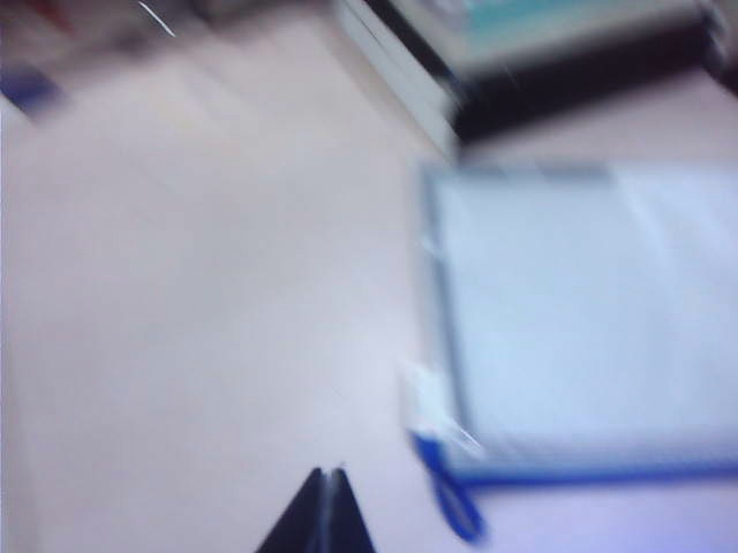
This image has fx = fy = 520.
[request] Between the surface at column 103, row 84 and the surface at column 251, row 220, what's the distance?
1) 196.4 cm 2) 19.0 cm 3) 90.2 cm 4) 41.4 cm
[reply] 2) 19.0 cm
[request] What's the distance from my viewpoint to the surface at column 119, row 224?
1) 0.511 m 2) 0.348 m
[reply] 2) 0.348 m
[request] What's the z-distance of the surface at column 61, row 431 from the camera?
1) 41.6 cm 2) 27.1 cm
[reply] 2) 27.1 cm
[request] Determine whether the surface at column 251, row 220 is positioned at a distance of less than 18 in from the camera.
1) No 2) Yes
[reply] 2) Yes
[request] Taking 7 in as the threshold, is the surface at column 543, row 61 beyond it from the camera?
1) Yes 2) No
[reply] 1) Yes
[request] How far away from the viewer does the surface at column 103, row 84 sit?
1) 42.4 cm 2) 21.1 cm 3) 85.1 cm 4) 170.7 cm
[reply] 1) 42.4 cm
